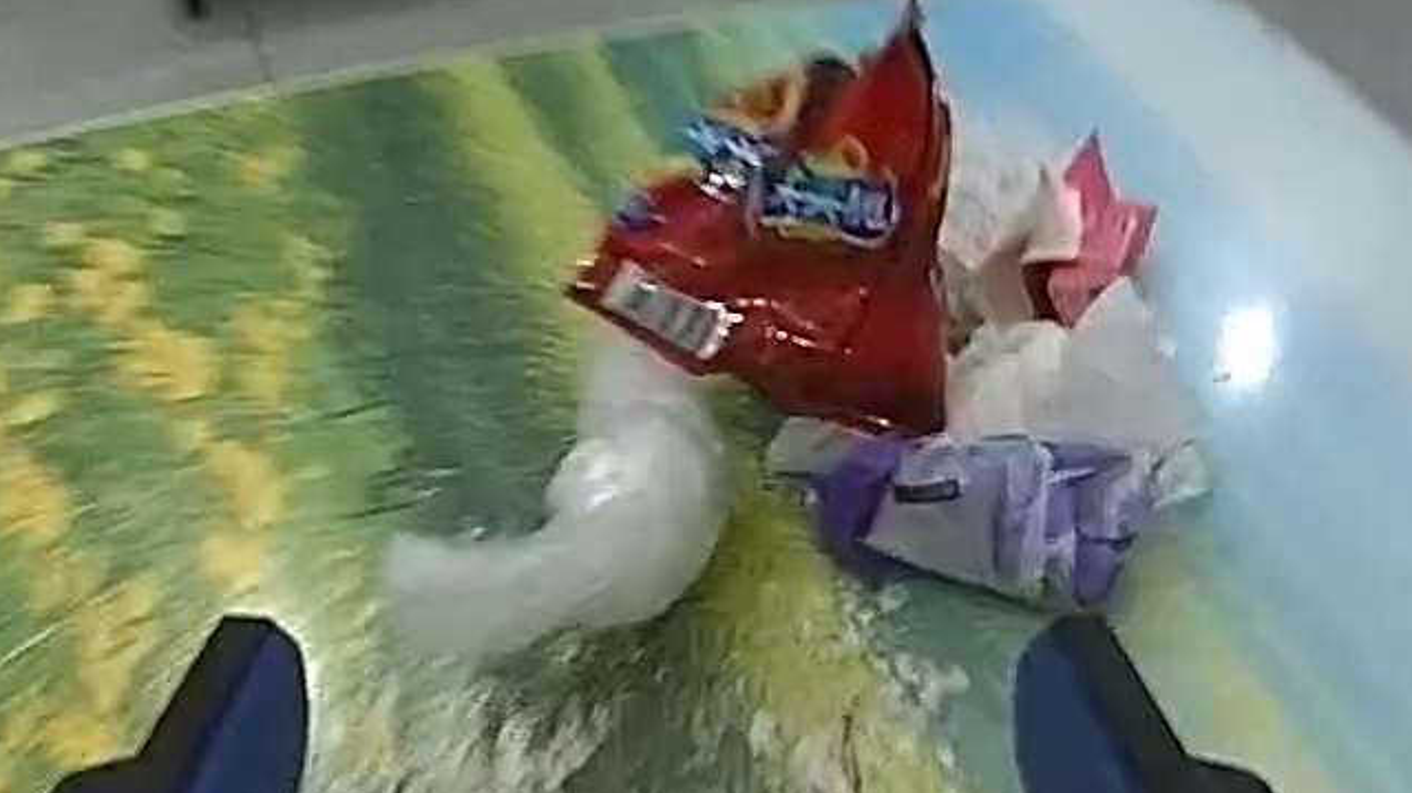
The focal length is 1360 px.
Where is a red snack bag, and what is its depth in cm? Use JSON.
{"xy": [774, 261], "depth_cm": 26.6}
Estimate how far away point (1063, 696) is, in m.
0.103
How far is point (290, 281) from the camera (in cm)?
35.3
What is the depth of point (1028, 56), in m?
0.456
